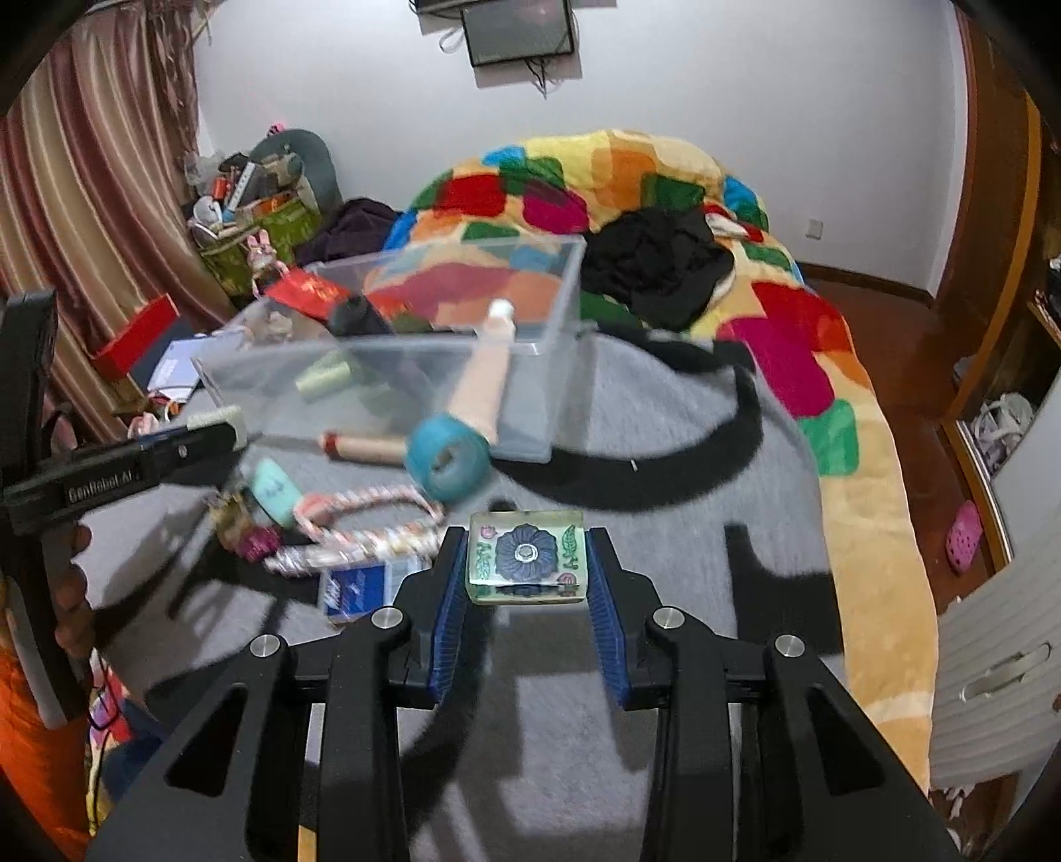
Towing the teal tape roll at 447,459 and the blue flower at 524,555 away from the lens together, is the blue flower at 524,555 the trailing one? -> yes
Moving at the same steady speed straight from the camera, which could the gripper reach first, the teal tape roll or the blue flower at 524,555? -> the blue flower
When carrying the blue flower at 524,555 past obstacles, does the arm need less clearance than with the teal tape roll? -> yes
